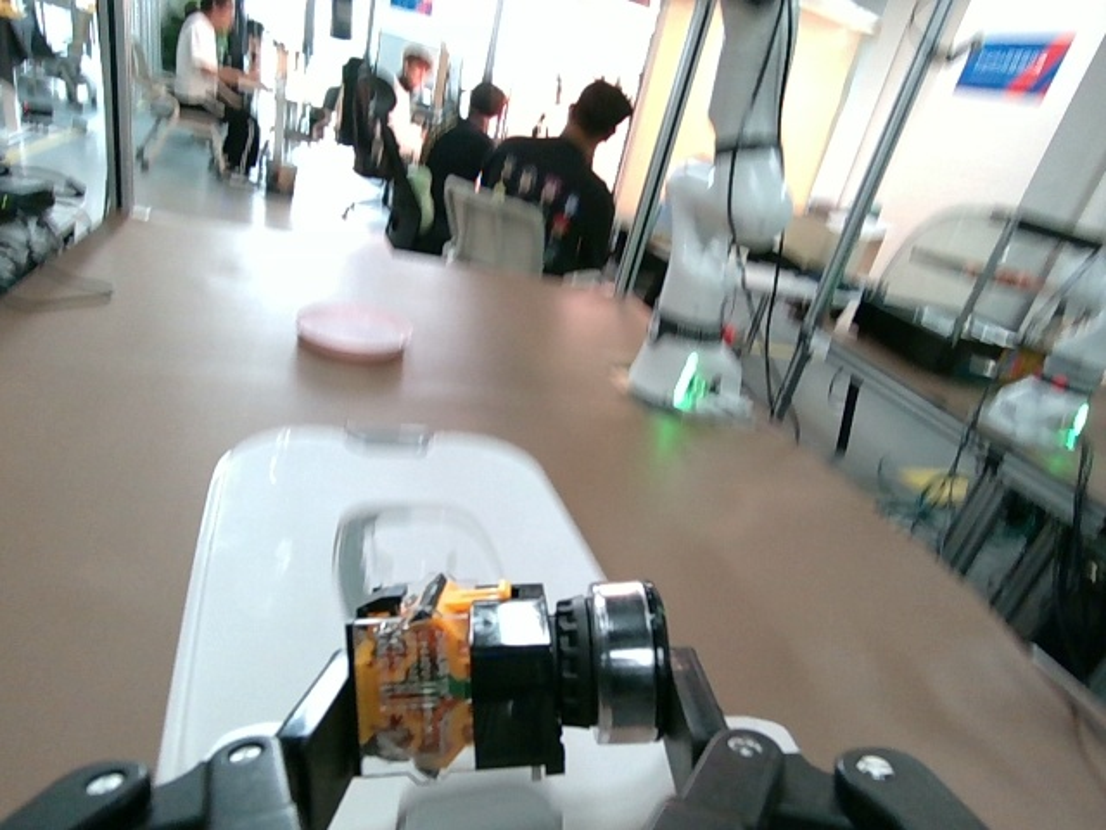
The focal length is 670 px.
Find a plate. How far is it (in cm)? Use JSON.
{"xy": [355, 332], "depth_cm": 106.9}
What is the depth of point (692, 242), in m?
1.121
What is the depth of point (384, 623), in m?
0.138
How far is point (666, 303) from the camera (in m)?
1.163
